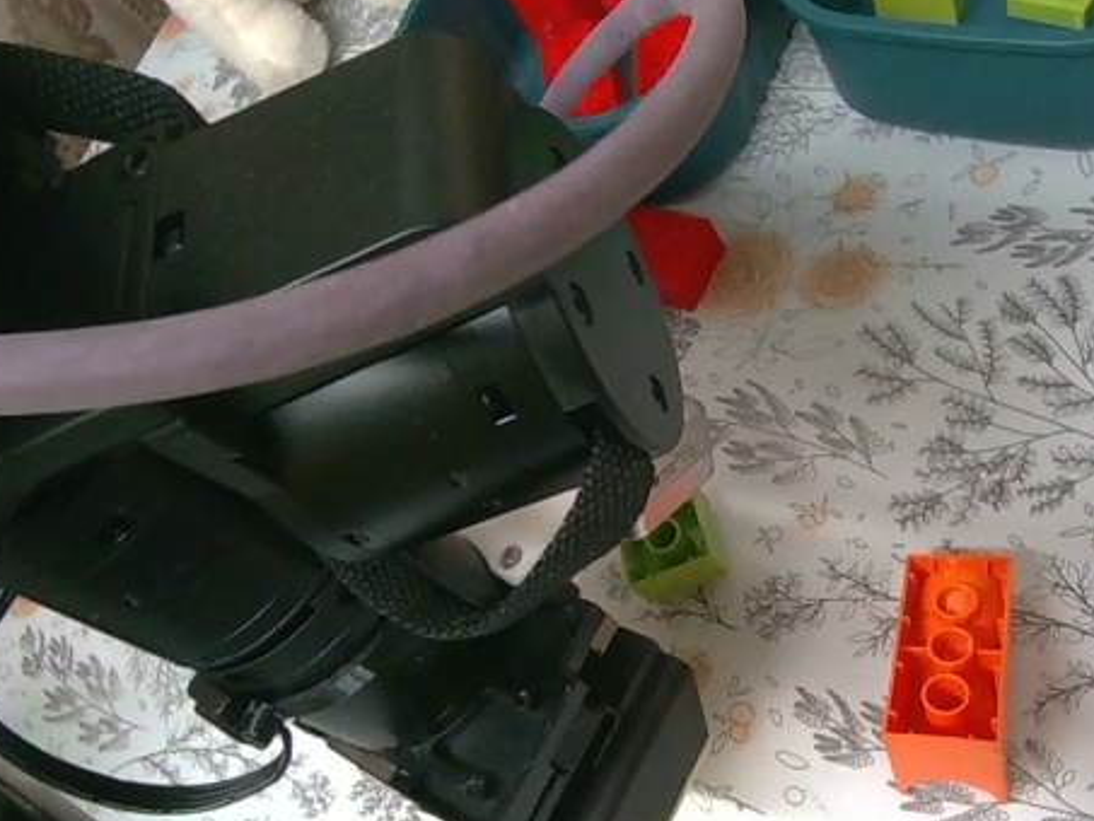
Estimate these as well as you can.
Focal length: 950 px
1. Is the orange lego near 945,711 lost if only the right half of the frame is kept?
no
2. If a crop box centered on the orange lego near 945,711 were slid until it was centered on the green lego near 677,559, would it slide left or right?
left
